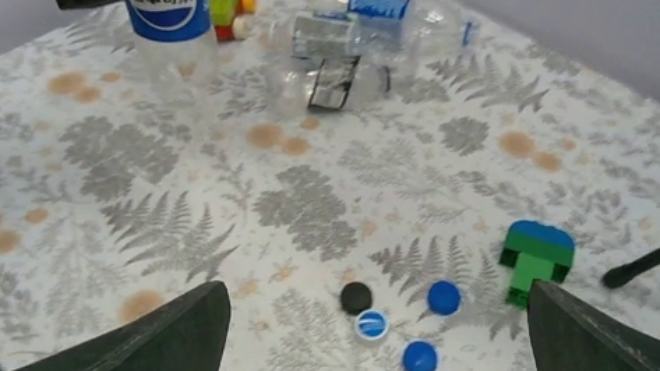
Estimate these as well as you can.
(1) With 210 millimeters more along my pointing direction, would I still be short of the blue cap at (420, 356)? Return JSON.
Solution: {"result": false}
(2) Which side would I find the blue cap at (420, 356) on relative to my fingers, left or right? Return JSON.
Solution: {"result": "right"}
